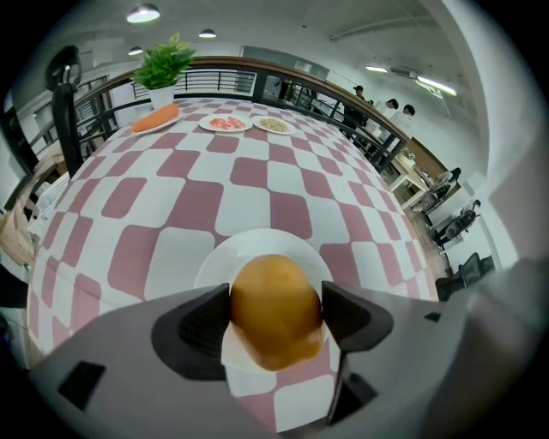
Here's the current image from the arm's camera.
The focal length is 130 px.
[INFO] the point at <251, 279> distance to camera: 9.4 cm
[INFO] farther one between the point at <212, 177> and the point at <227, 134>: The point at <227, 134>
[INFO] depth reading for the point at <258, 276>: 9.4 cm
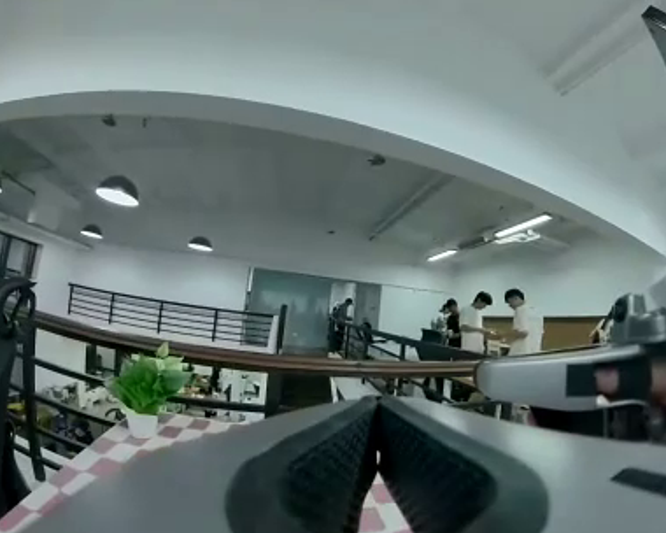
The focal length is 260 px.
[INFO] the point at <162, 113> distance to camera: 126.5 cm
[INFO] farther one between the point at <270, 216> and the point at <281, 92>: The point at <270, 216>
[INFO] depth reading for the point at <325, 293>: 612.3 cm
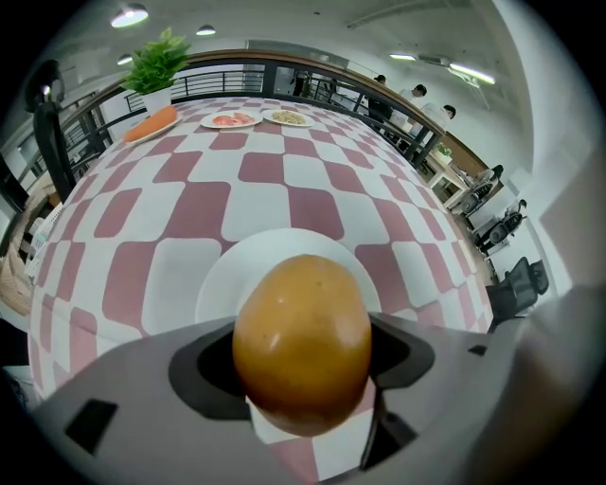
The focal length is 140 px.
[INFO] the point at <261, 152> distance to camera: 21.6 cm
[INFO] farther one between the point at <185, 224> and the point at <369, 239>: The point at <369, 239>
[INFO] depth reading for the point at <300, 355>: 5.8 cm
